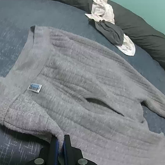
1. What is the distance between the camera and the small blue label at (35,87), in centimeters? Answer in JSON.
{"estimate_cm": 17.9}
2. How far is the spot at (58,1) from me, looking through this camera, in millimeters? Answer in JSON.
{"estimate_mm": 654}
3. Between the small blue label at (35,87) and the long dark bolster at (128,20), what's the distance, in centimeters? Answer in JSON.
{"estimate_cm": 91.1}
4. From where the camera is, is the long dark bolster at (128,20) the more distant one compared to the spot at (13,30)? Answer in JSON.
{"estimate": true}
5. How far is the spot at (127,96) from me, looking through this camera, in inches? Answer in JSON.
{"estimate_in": 11.6}
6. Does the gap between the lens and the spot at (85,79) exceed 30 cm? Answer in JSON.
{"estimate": false}
